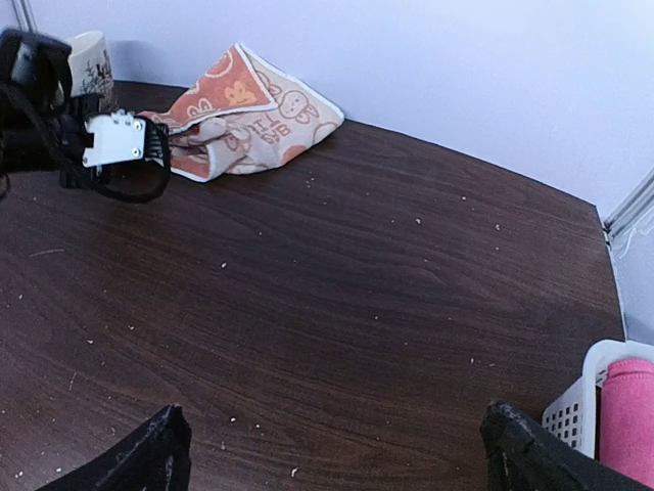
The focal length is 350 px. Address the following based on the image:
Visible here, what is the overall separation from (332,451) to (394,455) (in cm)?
5.4

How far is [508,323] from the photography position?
0.338 metres

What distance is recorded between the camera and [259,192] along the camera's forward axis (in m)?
0.396

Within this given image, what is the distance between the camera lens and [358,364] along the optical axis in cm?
29.9

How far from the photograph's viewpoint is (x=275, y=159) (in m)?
0.419

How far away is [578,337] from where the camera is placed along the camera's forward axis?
336 millimetres

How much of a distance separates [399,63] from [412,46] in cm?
3.2

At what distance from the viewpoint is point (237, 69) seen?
44.3cm

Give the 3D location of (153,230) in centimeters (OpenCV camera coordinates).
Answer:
(-19.7, -1.4, 35.0)

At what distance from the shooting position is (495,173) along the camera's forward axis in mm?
476

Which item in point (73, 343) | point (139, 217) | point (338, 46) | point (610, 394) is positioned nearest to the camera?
point (610, 394)

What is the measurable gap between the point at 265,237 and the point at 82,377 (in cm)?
23.8

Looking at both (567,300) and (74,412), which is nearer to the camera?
(74,412)

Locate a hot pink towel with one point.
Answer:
(628, 409)

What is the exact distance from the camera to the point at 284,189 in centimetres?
40.4

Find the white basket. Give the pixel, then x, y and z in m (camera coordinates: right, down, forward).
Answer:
[574, 409], at (0.202, 0.139, 0.217)

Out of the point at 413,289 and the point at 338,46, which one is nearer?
the point at 413,289

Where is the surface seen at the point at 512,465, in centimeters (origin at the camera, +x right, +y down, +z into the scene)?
(5.0, 6.2, 7.3)

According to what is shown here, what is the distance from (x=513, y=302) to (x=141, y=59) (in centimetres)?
67.2
